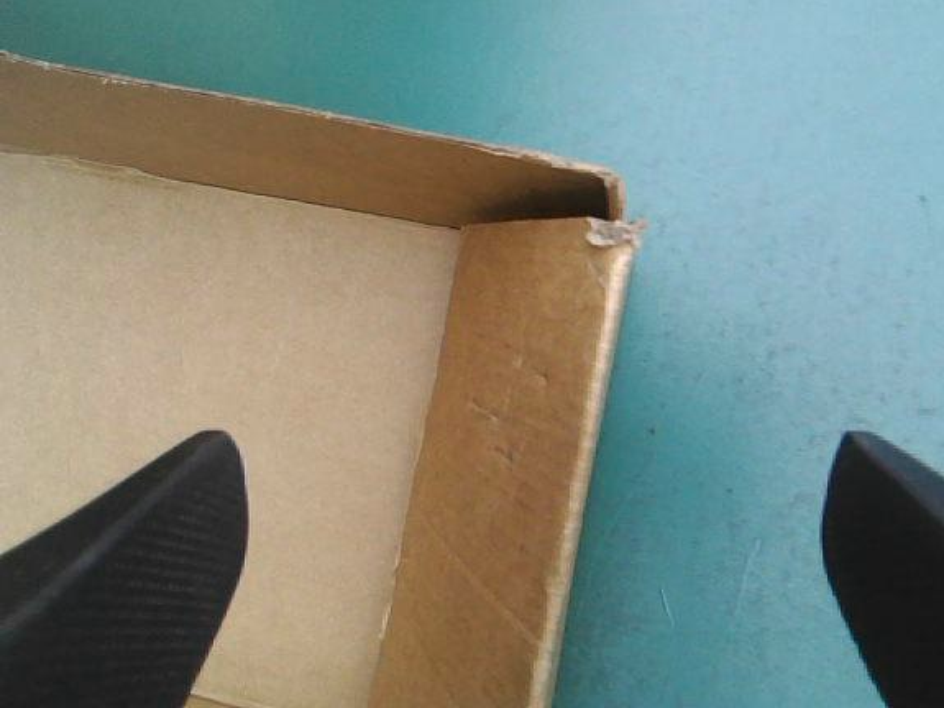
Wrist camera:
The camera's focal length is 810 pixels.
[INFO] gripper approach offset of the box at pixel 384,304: 6.5 inches
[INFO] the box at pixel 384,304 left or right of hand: Left
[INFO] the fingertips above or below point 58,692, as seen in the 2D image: Above
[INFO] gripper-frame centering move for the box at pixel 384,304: Left by 2.0 inches, down by 1.6 inches
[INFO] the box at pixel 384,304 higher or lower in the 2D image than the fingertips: Higher
